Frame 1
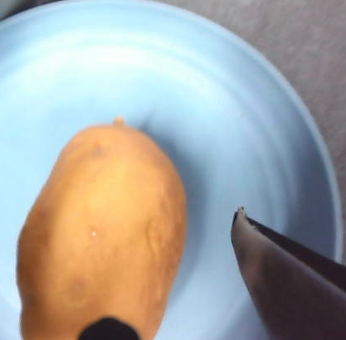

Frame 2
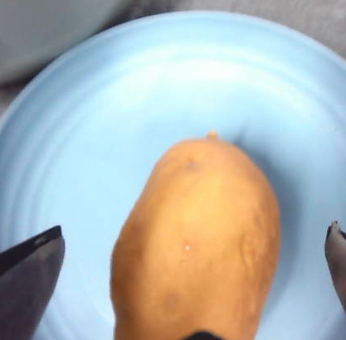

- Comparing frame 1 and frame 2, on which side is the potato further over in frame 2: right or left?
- right
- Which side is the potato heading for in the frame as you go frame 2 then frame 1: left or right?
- left
